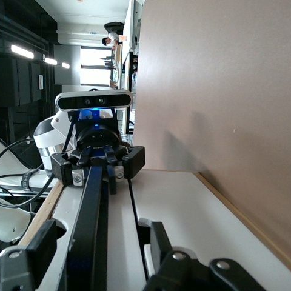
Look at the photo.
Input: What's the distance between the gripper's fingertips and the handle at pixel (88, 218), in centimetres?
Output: 1.8 centimetres.
